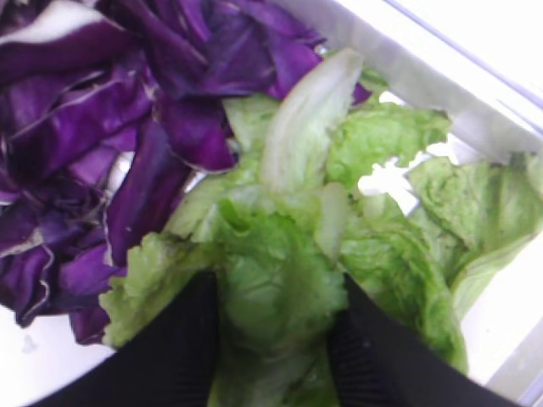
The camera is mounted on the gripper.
Question: what depth is the lettuce near [279, 279] at
Answer in m. Round it.
Answer: The lettuce near [279, 279] sits about 0.10 metres away.

Question: Please verify whether the lens is less than 0.09 metres from the surface at [9, 298].
Answer: No

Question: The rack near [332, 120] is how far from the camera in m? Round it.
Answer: I can't spot any rack.

Question: distance camera the surface at [289, 320]
Answer in m. Round it.
Answer: Close to 0.09 metres.

